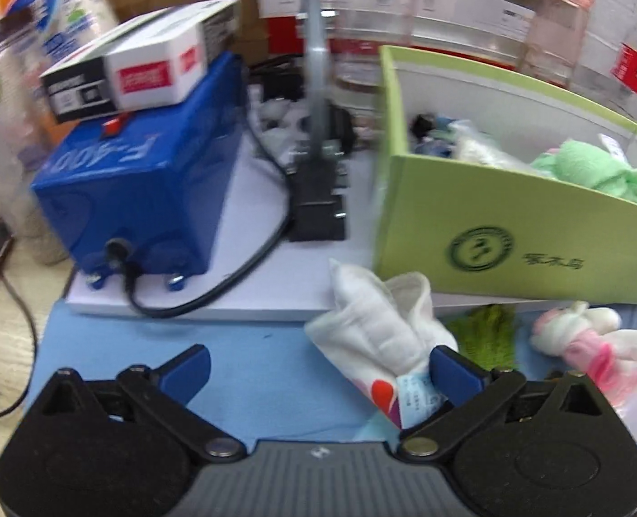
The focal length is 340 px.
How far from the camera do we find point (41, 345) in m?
0.172

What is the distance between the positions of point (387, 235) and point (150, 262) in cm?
13.4

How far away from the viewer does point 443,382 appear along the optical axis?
116 millimetres

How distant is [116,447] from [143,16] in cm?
31.6

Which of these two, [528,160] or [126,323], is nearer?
[126,323]

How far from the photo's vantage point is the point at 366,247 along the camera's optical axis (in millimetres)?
206

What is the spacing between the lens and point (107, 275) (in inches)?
7.40

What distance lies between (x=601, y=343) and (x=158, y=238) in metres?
0.241

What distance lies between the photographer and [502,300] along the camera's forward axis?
0.181 metres

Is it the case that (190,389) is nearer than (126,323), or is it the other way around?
(190,389)

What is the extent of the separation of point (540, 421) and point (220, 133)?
0.230m

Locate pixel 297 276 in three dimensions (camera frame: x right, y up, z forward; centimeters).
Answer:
(-1.2, -1.0, 19.3)

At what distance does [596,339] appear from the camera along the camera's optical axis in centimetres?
12.6

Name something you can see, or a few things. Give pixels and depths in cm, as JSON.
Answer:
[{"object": "white folded cloth", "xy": [372, 323], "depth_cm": 13.4}, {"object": "blue machine", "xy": [146, 193], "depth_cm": 14.3}, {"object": "pink-and-white plush", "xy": [584, 333], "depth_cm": 13.5}]

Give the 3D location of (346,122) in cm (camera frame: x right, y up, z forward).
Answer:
(2.2, 10.8, 25.0)

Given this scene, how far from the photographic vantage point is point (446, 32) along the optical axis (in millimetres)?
254

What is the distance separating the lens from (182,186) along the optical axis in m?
0.153

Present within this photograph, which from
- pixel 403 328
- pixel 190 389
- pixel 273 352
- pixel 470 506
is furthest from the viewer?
pixel 273 352
